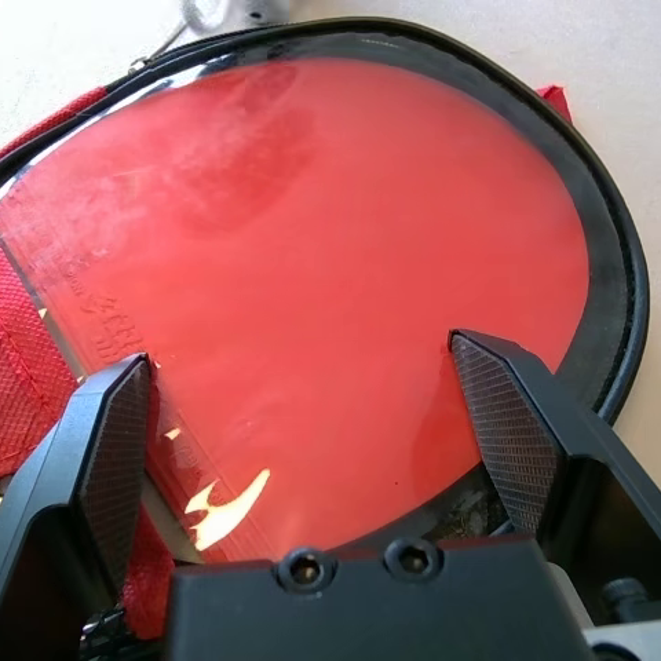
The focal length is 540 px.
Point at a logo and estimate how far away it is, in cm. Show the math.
Position in the image: (223, 517)
Edges: (192, 528), (269, 473)
Apparent size = √((269 - 192)² + (528 - 473)²) = 95 px
True size ≈ 2.0 cm
Distance = focal length × true size / apparent size = 540 × 2.0 / 95 = 11.4 cm
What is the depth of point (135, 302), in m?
0.137
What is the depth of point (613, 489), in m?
0.074
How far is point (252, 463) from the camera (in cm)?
12.1
